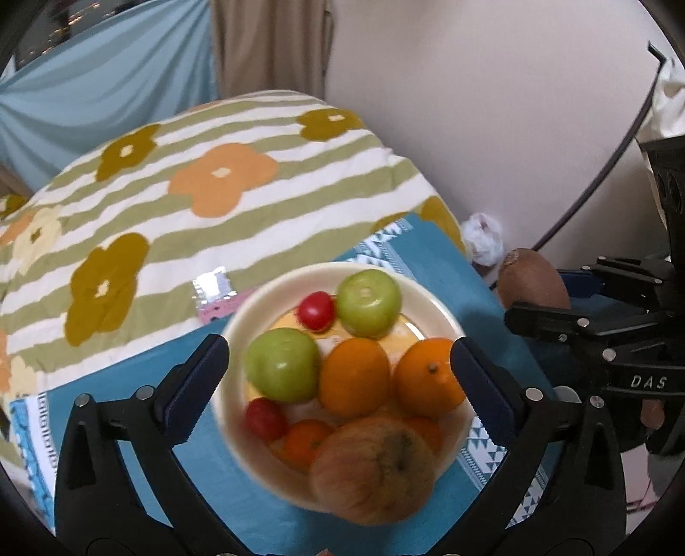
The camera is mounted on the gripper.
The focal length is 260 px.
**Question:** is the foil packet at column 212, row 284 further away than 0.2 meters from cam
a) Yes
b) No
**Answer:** a

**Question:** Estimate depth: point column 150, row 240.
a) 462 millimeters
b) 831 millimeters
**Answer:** a

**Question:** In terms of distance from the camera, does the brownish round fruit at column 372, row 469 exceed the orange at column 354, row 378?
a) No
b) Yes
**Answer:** a

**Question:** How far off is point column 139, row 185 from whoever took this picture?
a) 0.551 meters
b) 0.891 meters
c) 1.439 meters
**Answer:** a

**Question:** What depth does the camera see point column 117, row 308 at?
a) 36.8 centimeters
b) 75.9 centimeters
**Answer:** a

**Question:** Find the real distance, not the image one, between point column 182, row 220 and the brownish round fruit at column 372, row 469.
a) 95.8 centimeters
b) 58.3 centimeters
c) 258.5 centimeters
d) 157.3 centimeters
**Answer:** b

